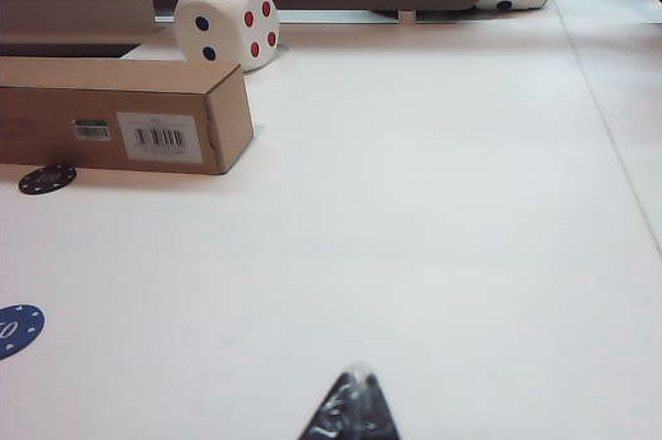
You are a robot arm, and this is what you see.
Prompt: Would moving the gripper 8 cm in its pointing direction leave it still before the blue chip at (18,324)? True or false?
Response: True

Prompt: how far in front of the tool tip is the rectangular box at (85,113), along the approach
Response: Around 12.5 in to go.

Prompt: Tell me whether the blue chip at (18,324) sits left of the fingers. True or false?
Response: True

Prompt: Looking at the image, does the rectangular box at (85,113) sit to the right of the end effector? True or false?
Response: False

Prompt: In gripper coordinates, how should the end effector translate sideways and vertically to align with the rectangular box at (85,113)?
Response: It's 9.5 in left and 4.8 in down.

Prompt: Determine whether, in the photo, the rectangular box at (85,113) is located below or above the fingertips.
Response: The rectangular box at (85,113) appears above the fingertips in the photo.

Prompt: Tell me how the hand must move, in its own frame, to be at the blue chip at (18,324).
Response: Move the gripper 8.0 in left, 6.3 in down and 5.9 in forward.

